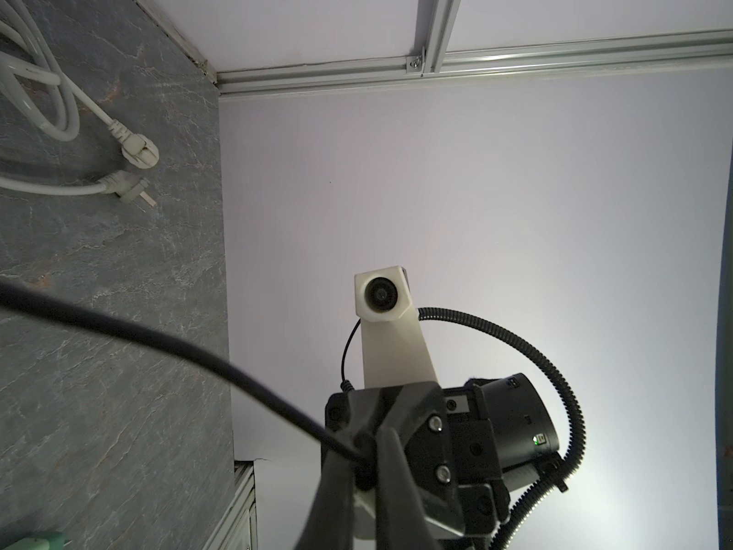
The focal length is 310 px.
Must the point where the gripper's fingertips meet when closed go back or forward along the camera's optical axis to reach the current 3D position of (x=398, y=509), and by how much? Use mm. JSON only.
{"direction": "back", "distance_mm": 31}

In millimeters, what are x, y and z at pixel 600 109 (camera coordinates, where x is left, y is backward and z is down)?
(-431, -582, -286)

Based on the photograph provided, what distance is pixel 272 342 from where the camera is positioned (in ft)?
2.108

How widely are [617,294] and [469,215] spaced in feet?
1.030

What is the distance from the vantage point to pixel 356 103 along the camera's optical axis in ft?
1.961

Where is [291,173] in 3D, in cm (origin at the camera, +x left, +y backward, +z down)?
(15.2, -61.2, -19.0)

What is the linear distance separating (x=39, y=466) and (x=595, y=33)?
88.3cm

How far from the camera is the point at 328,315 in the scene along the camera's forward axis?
0.634 metres

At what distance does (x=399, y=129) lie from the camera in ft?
1.964

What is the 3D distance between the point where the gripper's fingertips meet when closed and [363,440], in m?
0.003

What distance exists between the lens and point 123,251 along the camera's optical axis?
1.079 feet

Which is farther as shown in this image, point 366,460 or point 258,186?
point 258,186

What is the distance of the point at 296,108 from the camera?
1.975ft

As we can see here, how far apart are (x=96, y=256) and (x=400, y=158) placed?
0.494m

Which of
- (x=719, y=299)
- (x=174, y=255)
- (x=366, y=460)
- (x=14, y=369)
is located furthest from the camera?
(x=719, y=299)

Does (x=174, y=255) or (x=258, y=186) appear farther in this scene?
(x=258, y=186)

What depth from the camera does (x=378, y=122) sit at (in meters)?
0.599

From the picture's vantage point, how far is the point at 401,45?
1.749ft

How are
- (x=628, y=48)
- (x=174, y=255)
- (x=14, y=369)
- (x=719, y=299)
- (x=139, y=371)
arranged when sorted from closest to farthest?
(x=14, y=369) → (x=139, y=371) → (x=174, y=255) → (x=628, y=48) → (x=719, y=299)

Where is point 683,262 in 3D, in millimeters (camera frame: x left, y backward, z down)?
(-593, -600, -22)

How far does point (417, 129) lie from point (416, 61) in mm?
106

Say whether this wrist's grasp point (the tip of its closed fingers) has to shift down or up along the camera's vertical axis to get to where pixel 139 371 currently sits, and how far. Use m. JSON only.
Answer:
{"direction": "down", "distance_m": 0.055}

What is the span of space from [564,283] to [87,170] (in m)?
0.738

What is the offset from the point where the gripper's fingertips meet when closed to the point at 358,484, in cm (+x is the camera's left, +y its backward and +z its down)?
(-0.1, 1.0, 0.5)

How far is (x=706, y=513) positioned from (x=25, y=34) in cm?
118.6

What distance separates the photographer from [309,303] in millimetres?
634

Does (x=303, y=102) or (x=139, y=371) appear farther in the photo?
(x=303, y=102)
